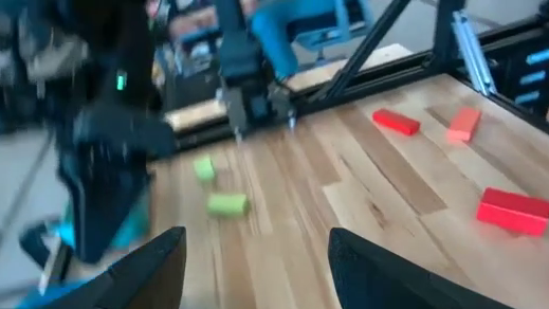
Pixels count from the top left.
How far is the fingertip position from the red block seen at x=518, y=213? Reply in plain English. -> Straight-line range from the fingertips to the red block seen at x=518, y=213: 0.397 metres.
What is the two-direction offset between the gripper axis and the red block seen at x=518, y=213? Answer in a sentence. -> The in-plane displacement from the gripper axis to the red block seen at x=518, y=213 amounts to 0.300 metres to the right and 0.099 metres down.
